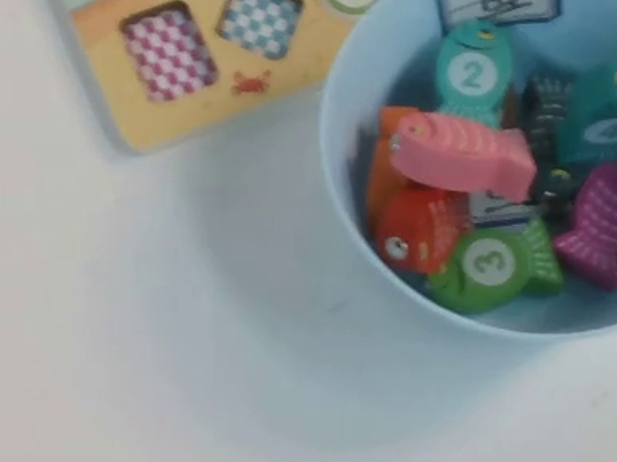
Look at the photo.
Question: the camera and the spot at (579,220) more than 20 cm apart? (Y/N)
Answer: Y

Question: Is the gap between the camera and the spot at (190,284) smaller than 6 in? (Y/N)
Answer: N

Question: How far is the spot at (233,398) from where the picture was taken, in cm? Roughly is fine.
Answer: 29 cm

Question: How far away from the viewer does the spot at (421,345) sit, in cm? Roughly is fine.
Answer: 30 cm

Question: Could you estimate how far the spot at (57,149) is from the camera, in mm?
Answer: 311 mm

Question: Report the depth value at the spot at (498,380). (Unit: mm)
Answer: 292 mm

